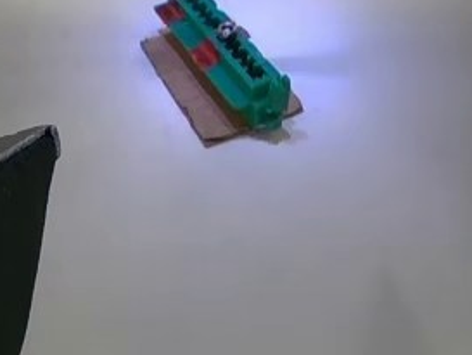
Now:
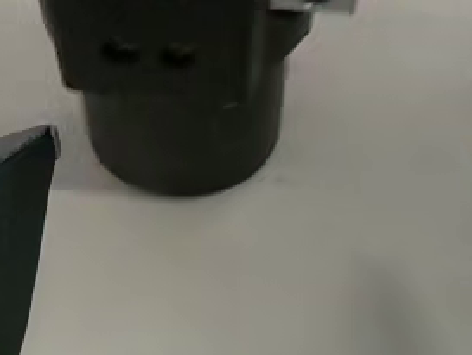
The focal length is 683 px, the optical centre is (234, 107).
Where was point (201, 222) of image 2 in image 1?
out of view
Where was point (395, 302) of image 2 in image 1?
out of view
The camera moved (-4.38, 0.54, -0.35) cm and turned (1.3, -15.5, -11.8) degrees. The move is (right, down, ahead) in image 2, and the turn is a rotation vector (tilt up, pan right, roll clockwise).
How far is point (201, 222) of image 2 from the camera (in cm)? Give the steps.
Same point in image 1: out of view, so can't triangulate
Depth by eye ≈ 14.9 cm
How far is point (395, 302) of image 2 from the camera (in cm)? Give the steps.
Same point in image 1: out of view, so can't triangulate
Depth by eye ≈ 13.6 cm
